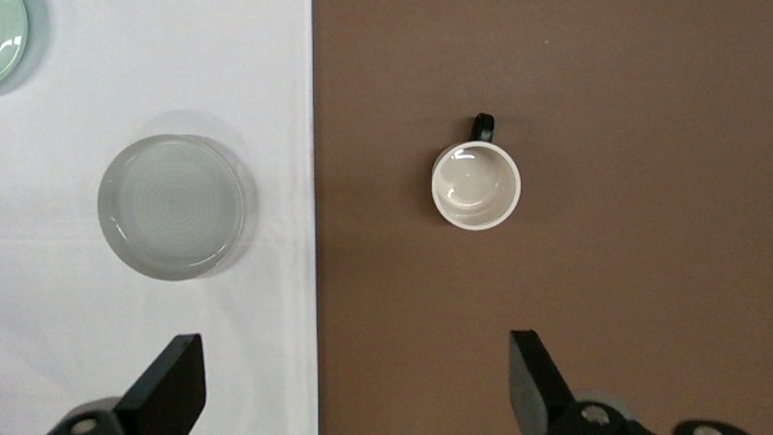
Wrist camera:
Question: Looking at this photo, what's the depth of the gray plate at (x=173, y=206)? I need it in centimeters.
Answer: That's 65 cm.

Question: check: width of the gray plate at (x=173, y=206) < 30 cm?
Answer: Yes

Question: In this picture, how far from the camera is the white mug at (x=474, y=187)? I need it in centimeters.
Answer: 64 cm.

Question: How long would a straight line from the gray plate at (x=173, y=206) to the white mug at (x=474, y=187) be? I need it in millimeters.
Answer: Around 376 mm.

